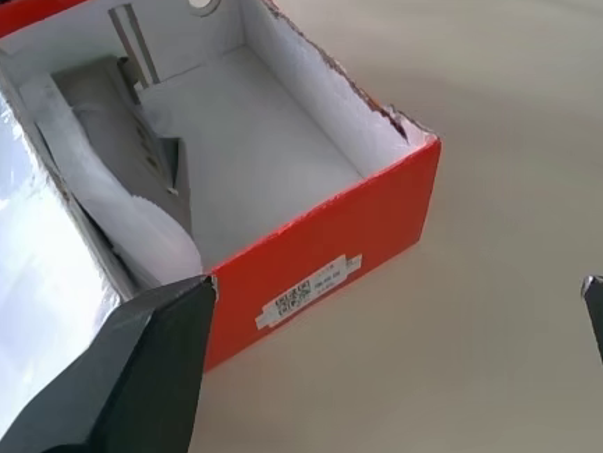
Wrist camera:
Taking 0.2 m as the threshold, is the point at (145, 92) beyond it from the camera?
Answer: yes
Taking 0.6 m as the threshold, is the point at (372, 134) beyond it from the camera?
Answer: no
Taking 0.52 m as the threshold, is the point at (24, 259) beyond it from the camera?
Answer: no
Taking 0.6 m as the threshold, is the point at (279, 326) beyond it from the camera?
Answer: no
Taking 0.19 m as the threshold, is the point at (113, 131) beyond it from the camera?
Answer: yes
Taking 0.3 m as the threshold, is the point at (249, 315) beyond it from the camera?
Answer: no
